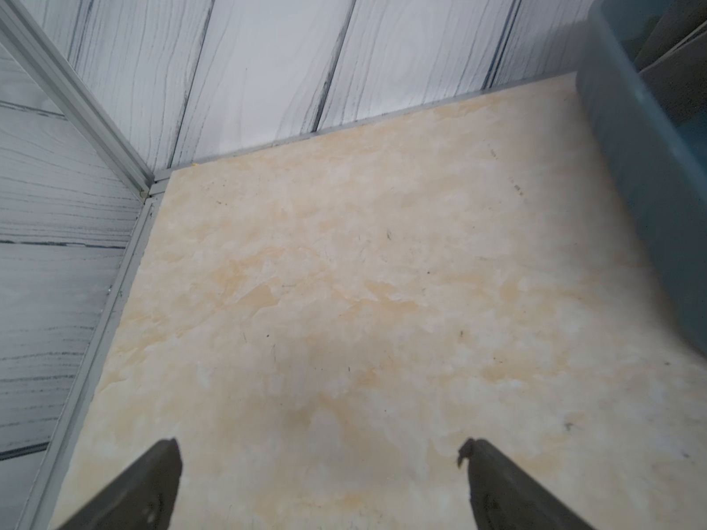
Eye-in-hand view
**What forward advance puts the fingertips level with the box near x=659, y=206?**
Close to 127 millimeters.

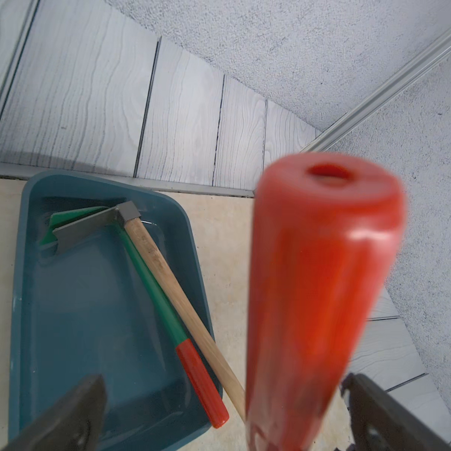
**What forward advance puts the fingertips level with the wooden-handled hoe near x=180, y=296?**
Close to 230 millimeters.

